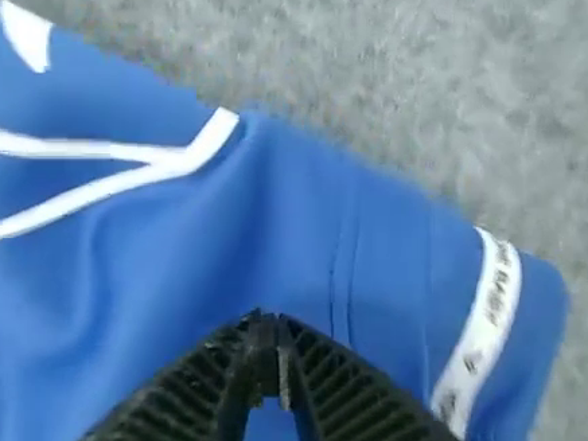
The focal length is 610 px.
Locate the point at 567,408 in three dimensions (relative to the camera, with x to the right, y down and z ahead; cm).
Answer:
(8.5, 5.9, 18.6)

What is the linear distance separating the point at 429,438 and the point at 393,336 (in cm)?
6.3

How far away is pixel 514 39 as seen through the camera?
0.579 feet

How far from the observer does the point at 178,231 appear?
0.480ft

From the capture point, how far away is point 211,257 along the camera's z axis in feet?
0.484

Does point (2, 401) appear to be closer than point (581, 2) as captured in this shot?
Yes

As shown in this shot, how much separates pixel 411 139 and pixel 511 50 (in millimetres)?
39

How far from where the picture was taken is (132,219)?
0.490 feet

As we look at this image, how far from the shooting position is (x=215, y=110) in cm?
15.1

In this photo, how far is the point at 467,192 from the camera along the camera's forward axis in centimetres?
17.7

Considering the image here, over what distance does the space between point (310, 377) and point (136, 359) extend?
0.050 metres

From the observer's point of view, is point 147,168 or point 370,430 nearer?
point 370,430

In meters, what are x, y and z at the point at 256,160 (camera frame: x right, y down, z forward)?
(-0.009, -0.015, 0.151)

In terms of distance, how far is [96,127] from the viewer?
0.149 metres

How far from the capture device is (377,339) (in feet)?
0.509

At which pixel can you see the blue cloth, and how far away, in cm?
(97,273), 14.8 cm

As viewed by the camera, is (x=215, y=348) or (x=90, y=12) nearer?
(x=215, y=348)

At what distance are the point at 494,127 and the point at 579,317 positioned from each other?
66 millimetres
